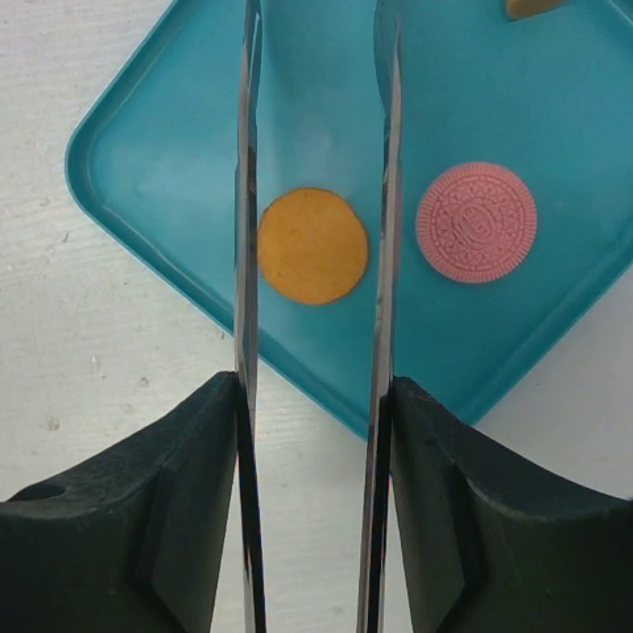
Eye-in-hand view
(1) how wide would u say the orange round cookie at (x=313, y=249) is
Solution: 40 mm.
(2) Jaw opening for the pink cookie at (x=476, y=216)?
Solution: 44 mm.
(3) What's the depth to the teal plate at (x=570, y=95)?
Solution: 211 mm.
